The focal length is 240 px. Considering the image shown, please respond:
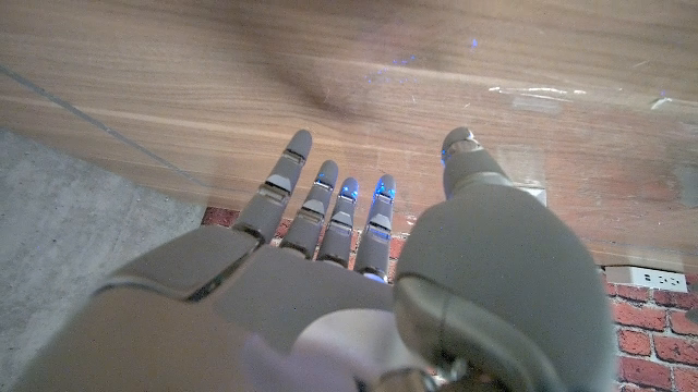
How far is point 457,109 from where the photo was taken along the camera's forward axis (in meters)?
0.183

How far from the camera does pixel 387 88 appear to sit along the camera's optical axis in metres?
0.173

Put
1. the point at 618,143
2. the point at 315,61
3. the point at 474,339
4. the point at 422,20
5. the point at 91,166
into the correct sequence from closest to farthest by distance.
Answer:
the point at 474,339
the point at 422,20
the point at 315,61
the point at 618,143
the point at 91,166

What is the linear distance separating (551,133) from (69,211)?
0.782 m

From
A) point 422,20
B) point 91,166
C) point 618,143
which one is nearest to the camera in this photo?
point 422,20

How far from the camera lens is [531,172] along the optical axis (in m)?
0.256

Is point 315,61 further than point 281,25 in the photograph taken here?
Yes

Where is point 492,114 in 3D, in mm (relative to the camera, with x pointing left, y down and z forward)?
(-105, -62, 183)

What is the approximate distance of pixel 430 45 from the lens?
137 mm

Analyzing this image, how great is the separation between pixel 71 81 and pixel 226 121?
0.425 ft

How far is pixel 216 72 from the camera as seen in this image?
0.182 metres

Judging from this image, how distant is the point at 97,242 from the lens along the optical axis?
0.541 m

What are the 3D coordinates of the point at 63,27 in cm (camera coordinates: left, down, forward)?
(19.2, -10.9, 16.2)

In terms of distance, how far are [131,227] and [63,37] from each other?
59.0cm

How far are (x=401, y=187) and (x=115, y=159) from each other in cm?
51.4

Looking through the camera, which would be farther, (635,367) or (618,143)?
(635,367)

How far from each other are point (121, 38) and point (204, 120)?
0.093 meters

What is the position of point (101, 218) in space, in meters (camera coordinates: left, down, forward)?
(0.562, 0.030, 0.544)

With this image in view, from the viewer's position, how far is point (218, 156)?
348 mm

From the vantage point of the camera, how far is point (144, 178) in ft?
1.748

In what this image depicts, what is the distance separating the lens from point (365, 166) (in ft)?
0.991

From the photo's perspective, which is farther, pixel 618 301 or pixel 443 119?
pixel 618 301

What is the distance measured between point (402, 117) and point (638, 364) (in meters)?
1.003
